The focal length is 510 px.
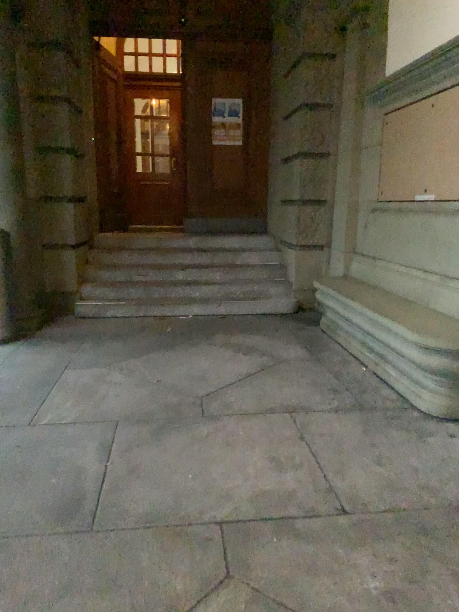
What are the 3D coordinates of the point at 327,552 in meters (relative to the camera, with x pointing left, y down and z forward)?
(-0.35, 0.89, 1.79)

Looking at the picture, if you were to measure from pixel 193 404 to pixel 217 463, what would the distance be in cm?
75

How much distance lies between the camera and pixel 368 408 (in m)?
3.04

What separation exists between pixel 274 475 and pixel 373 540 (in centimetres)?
54

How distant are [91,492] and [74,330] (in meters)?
2.85

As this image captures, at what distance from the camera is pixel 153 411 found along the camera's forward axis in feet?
9.80

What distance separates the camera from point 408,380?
320 cm

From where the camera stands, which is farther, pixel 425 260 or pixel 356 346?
pixel 356 346

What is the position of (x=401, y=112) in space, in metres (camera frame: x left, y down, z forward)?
(-1.44, -1.56, 4.21)

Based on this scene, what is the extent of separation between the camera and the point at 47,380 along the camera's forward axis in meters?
3.51

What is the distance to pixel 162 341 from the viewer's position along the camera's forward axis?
4445 millimetres

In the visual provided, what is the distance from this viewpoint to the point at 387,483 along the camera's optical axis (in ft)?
7.34

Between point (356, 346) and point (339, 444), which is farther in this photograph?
point (356, 346)

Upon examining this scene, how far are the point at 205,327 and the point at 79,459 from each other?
2595 mm

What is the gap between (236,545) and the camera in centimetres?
182

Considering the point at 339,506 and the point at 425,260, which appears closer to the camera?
the point at 339,506

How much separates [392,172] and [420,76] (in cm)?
84

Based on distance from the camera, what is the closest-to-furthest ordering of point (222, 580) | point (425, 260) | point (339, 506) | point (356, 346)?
point (222, 580) → point (339, 506) → point (425, 260) → point (356, 346)

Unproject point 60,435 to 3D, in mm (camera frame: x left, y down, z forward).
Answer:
(893, 718, 2676)

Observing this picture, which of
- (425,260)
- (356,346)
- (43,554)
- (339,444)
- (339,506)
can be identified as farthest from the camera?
(356,346)

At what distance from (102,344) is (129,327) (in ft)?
1.83

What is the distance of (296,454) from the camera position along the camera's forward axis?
97.7 inches

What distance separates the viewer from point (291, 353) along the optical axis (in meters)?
4.12
